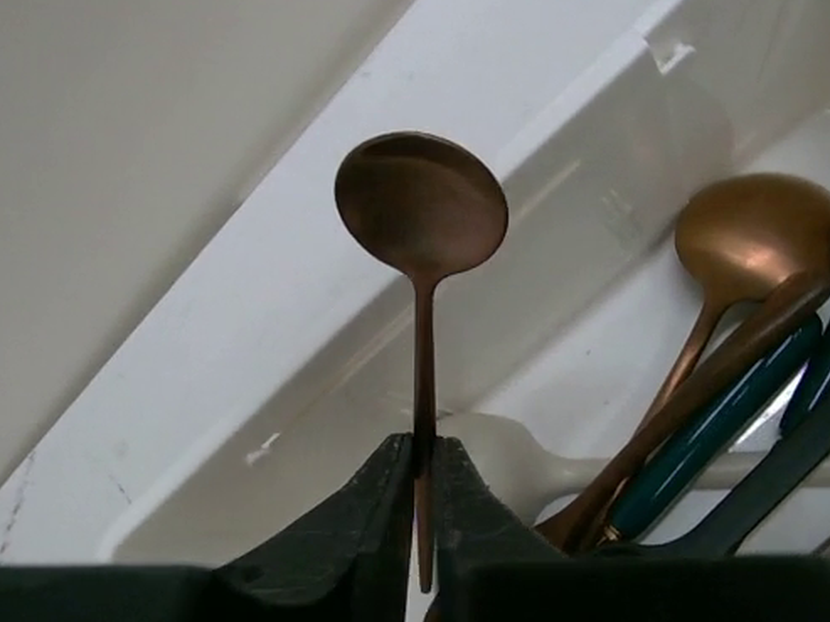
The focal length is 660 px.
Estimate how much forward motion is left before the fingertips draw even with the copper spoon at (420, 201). Only counting the approach direction, the copper spoon at (420, 201) is forward of the fingertip plane by 1.0 in.
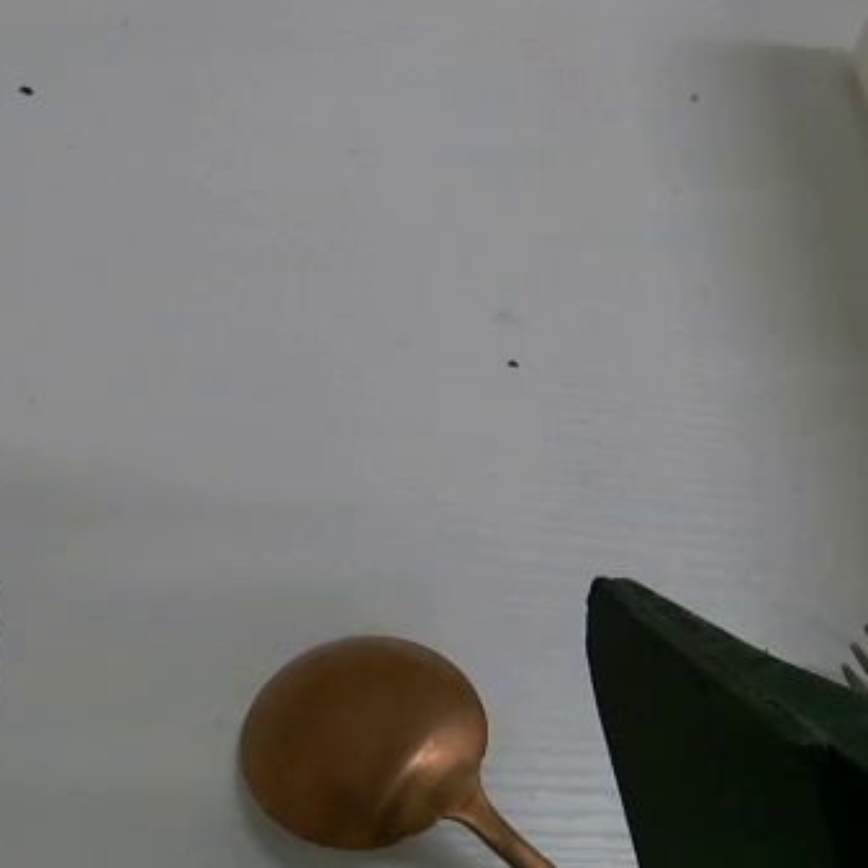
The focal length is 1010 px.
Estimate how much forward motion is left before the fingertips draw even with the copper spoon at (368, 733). Only counting the approach direction, the copper spoon at (368, 733) is forward of the fingertip plane by 0.3 in.
